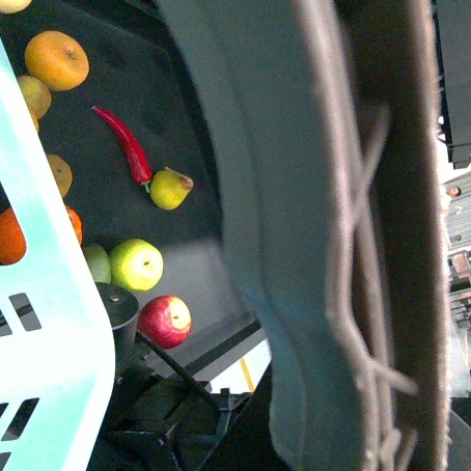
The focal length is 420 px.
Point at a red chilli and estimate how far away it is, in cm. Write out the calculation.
Pixel: (125, 143)
Endpoints: (107, 110), (149, 183)
Apparent span = sqrt((149 - 107)**2 + (183 - 110)**2) = 84 px
Real span ~ 13.9 cm
Distance from the camera = focal length * real span / apparent span = 420 * 13.9 / 84 = 69.5 cm
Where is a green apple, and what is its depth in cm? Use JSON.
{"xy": [138, 265], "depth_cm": 59.2}
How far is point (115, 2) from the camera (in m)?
0.760
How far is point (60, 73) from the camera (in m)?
0.575
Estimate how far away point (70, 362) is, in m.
0.214
